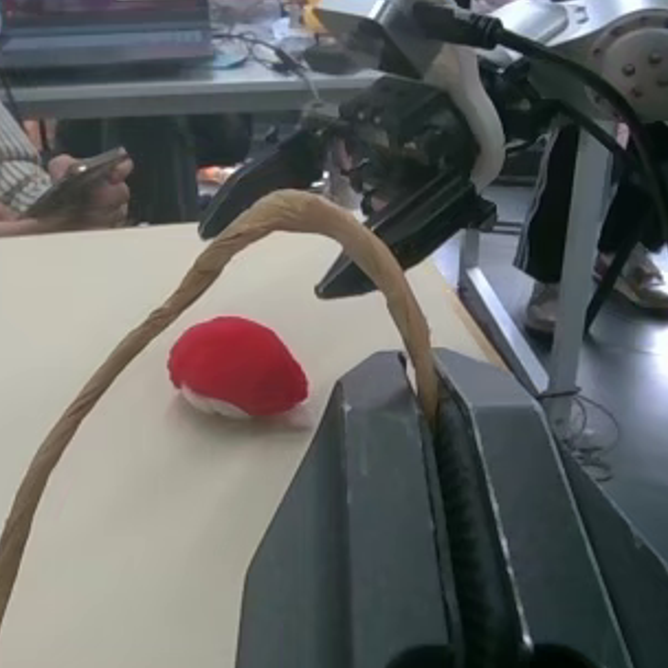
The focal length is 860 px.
How broad is the red plush toy seen at x=227, y=363 in cm?
Answer: 6.4
